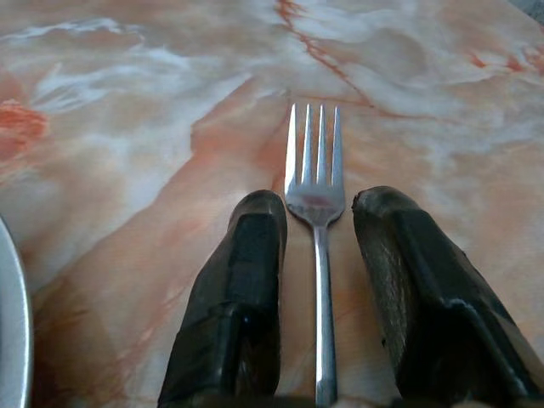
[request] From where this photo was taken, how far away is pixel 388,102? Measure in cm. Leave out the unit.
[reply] 18.3
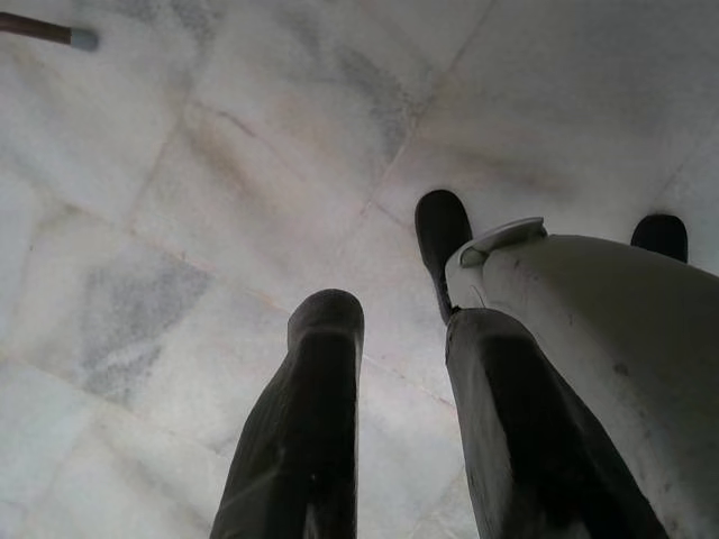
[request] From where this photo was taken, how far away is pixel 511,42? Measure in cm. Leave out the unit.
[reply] 57.3
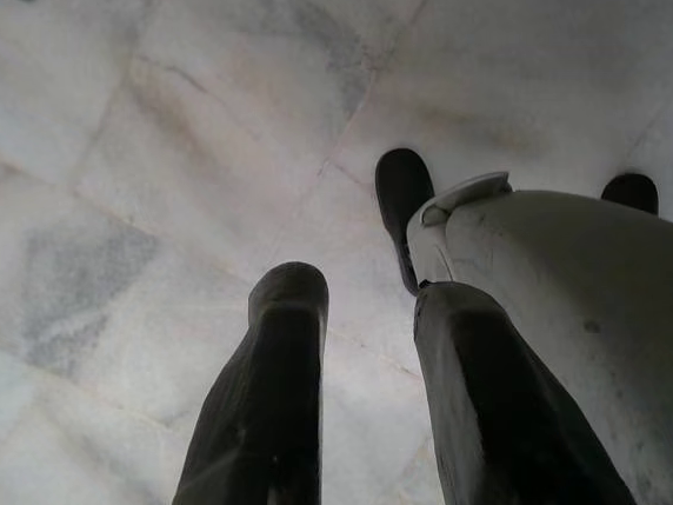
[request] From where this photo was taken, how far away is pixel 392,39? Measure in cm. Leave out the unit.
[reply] 57.9
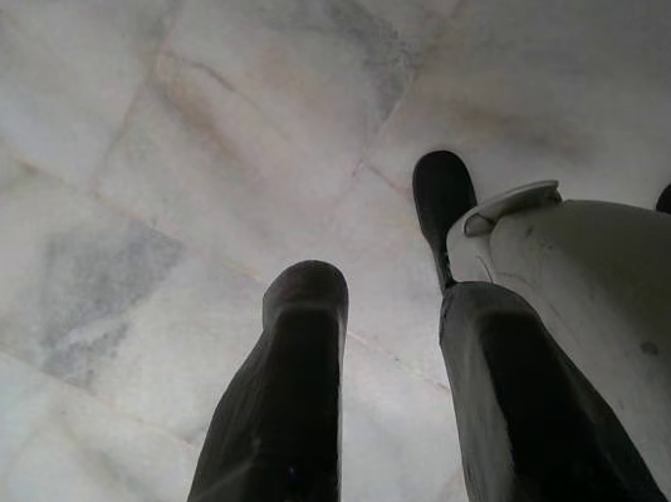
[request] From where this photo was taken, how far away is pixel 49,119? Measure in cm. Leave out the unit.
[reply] 64.9
